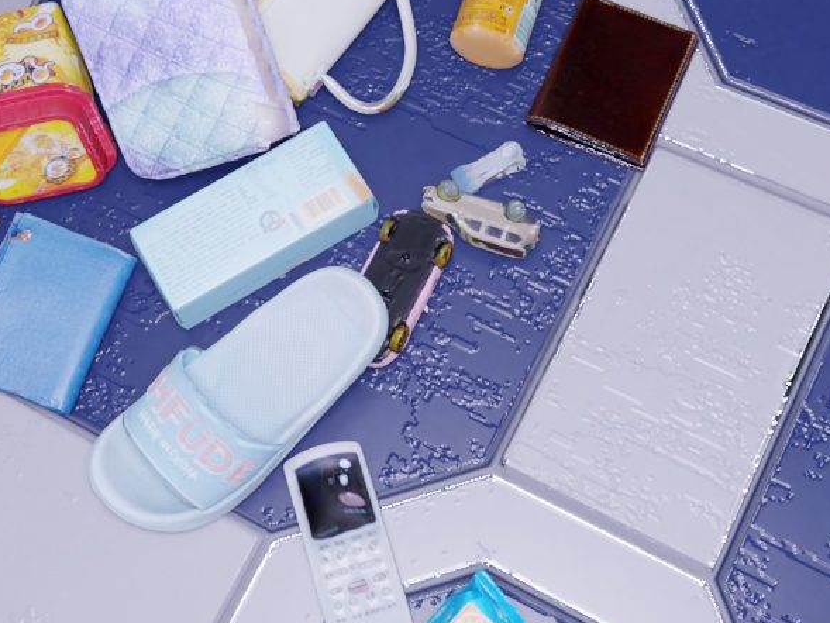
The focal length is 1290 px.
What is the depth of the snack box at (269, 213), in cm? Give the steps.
Edges: (154, 283), (355, 166)
Real size ≈ 17.4 cm
Size in the image = √((355 − 154)² + (283 − 166)²) = 233 px
Depth = focal length × real size / size in the image = 1290 × 17.4 / 233 = 96.3 cm
